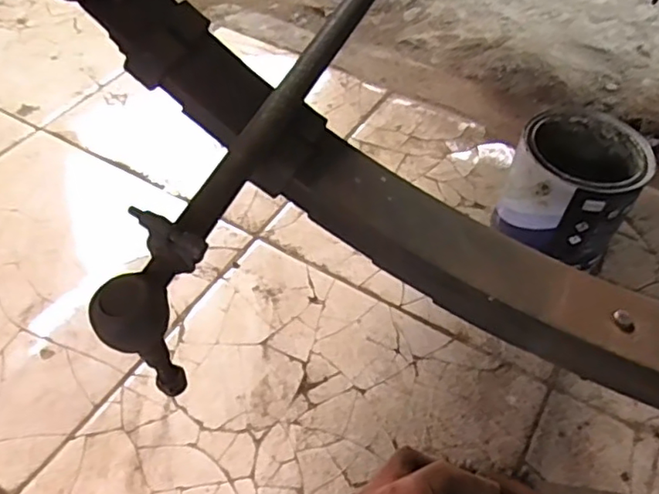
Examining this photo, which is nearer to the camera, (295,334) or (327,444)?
(327,444)

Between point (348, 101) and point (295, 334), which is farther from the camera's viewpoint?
point (348, 101)

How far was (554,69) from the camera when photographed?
3.416ft

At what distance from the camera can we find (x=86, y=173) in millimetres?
825

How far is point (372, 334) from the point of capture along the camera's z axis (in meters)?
0.71

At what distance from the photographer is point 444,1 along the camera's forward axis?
116.5 centimetres

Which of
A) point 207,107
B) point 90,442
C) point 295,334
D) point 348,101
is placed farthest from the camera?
point 348,101

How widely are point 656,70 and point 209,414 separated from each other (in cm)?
95.3

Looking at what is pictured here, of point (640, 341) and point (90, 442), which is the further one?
point (90, 442)

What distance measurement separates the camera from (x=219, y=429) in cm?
62.2

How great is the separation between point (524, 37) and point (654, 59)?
23.2 centimetres

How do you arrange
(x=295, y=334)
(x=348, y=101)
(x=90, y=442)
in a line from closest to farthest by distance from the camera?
(x=90, y=442) < (x=295, y=334) < (x=348, y=101)

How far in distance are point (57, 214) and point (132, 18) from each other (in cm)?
45.9

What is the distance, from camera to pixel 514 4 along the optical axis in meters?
1.19

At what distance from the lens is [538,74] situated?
102.3 cm

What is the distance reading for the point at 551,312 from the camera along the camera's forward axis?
431mm

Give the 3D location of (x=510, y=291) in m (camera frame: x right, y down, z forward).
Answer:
(0.129, 0.032, 0.432)

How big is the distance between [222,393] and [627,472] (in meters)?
0.42

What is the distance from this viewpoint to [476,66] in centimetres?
103.1

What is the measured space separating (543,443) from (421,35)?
2.431ft

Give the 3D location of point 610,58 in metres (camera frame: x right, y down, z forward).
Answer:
(0.502, -0.337, 1.082)

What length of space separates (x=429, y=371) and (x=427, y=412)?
49 millimetres

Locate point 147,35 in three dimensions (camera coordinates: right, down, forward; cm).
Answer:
(-12.1, -14.1, 40.0)
